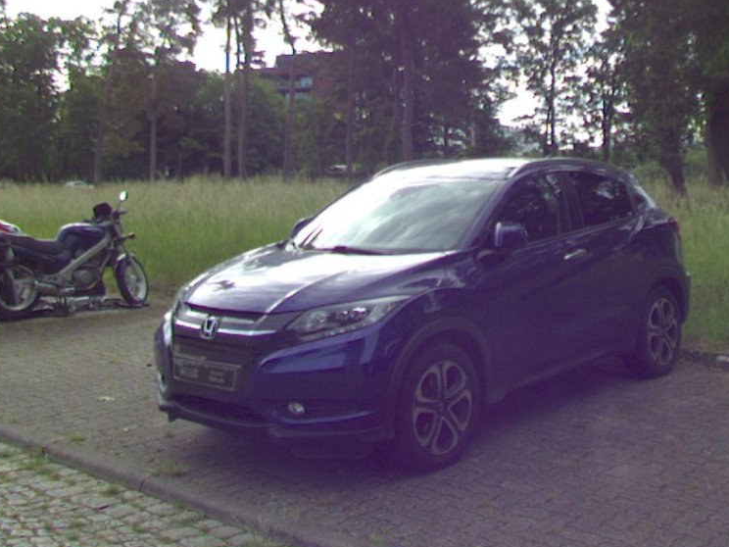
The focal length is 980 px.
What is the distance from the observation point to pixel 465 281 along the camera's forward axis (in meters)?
5.30

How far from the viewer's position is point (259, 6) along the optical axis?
208 ft

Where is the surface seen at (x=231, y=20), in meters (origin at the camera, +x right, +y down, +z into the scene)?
(-7.79, -14.55, 56.92)

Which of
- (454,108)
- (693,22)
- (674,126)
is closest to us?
(693,22)

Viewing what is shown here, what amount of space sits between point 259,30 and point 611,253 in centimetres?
5901

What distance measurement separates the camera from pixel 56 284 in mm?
10607

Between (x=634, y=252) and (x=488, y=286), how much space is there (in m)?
1.68

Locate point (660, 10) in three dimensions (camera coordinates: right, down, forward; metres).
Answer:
(7.02, -6.01, 22.33)

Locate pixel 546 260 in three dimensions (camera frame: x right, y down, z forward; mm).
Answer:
(1095, -82, 5857)

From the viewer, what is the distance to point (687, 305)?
7207 mm

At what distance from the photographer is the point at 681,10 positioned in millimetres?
22763

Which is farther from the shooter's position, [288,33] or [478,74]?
[288,33]

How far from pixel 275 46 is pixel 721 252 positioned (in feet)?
192

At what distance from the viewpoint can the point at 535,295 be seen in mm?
5733

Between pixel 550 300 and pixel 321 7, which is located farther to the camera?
pixel 321 7

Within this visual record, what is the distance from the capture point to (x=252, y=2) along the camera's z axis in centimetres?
6008

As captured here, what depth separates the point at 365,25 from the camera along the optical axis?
61.2m

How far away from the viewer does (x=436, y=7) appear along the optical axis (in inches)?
2215

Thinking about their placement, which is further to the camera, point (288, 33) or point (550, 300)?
point (288, 33)

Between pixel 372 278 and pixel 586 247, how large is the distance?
6.24ft

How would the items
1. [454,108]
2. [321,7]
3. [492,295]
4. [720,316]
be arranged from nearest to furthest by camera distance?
1. [492,295]
2. [720,316]
3. [454,108]
4. [321,7]

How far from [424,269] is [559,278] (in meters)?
1.12

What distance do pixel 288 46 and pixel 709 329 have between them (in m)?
58.9
